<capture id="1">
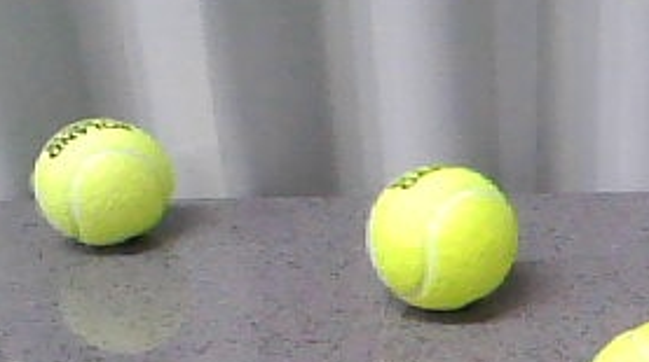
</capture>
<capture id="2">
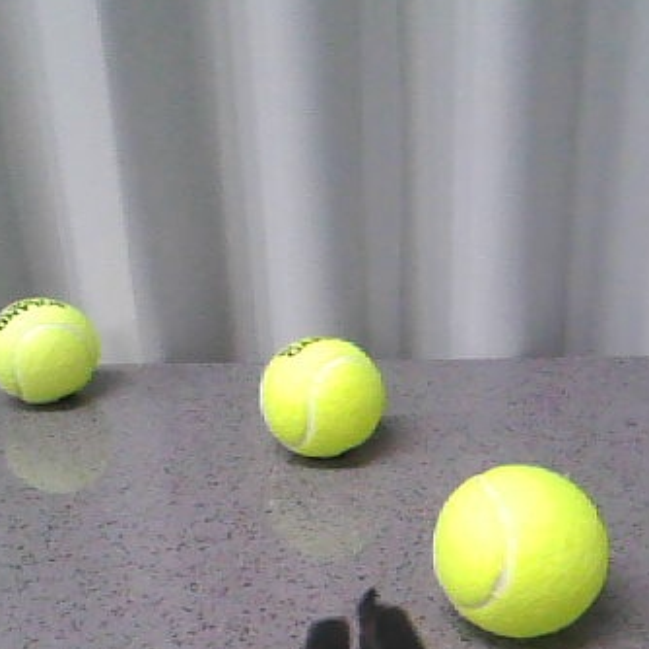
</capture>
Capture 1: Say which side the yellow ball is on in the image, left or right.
Right
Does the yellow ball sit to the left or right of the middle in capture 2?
Right
